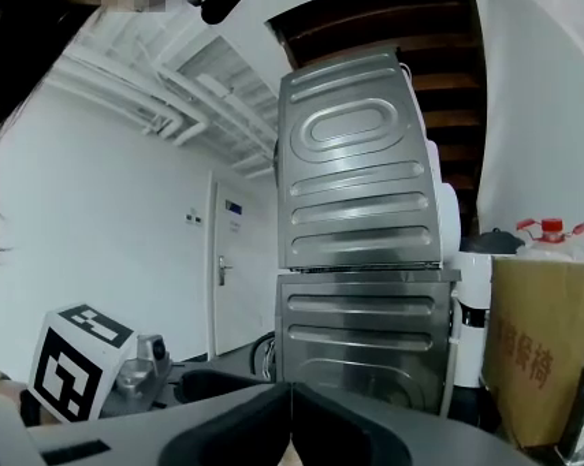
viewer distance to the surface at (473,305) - 79 cm.
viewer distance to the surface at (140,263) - 143 cm.
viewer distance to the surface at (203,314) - 184 cm.
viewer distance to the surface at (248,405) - 7 cm.
